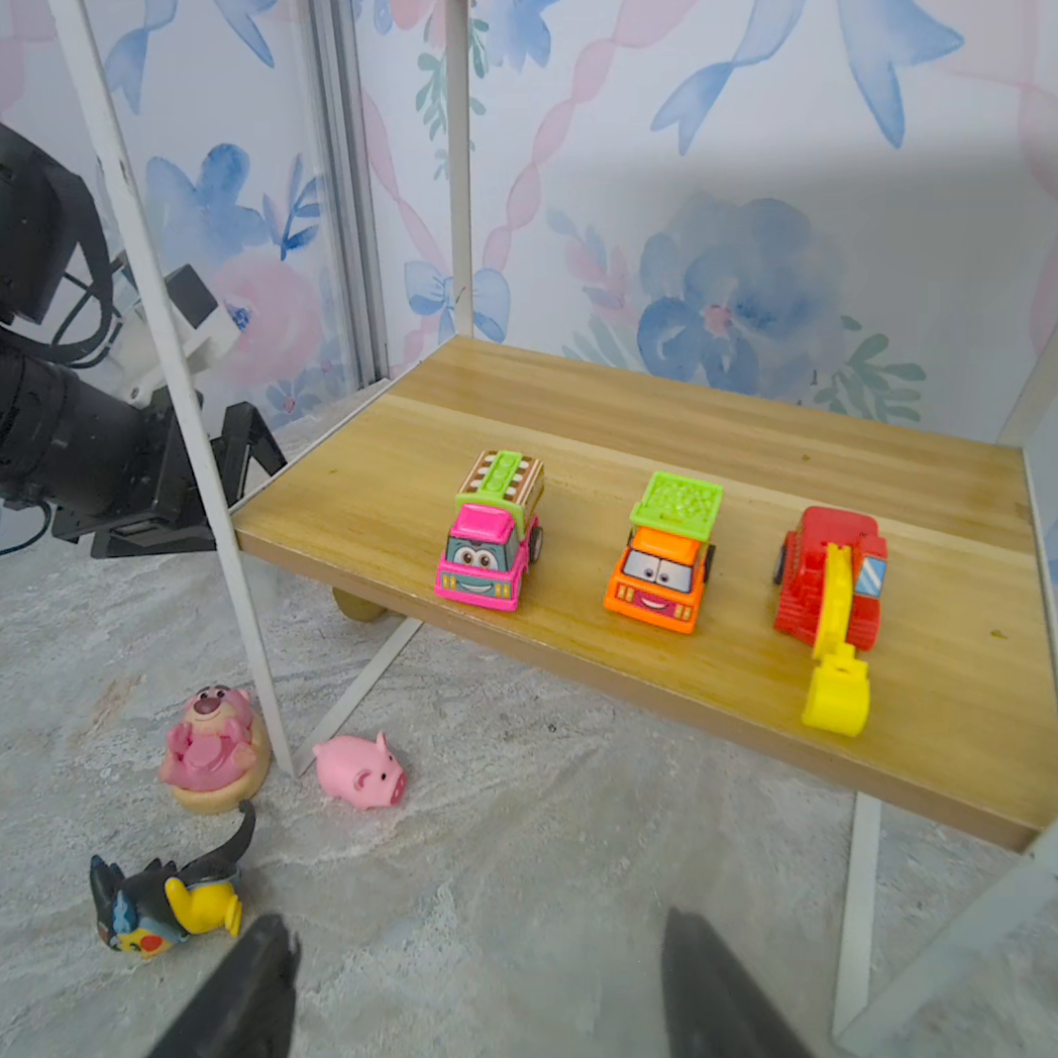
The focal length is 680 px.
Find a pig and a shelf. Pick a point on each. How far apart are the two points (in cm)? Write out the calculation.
Pig: pixel (358, 771), depth ~ 34.8 cm
Shelf: pixel (946, 692), depth ~ 20.6 cm
Difference across the image ~ 21.3 cm
Depth difference = 34.8 - 20.6 = 14.2 cm
Total distance = sqrt(difference across the image**2 + depth difference**2) = sqrt(21.3**2 + 14.2**2) = 25.6 cm
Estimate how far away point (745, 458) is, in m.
0.303
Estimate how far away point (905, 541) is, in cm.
25.8
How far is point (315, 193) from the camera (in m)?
0.670
